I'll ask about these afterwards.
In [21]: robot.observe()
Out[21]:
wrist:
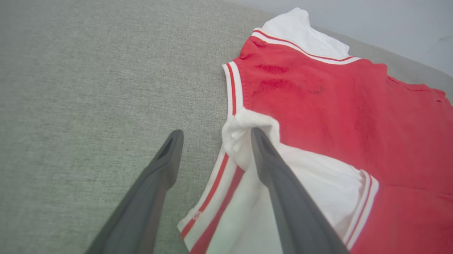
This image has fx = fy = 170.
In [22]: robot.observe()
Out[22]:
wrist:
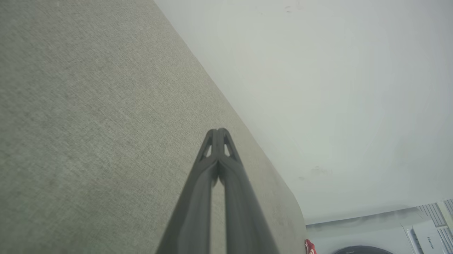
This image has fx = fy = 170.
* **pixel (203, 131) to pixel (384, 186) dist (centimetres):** 111.0
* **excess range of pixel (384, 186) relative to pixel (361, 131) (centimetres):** 16.1
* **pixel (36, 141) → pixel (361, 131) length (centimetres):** 93.5
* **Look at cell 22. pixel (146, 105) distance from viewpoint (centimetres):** 21.7
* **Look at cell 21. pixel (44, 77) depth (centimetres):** 13.9
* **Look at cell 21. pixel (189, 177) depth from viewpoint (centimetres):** 12.8
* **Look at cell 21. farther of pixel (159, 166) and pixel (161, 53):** pixel (161, 53)
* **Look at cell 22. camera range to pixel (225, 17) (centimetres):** 54.3
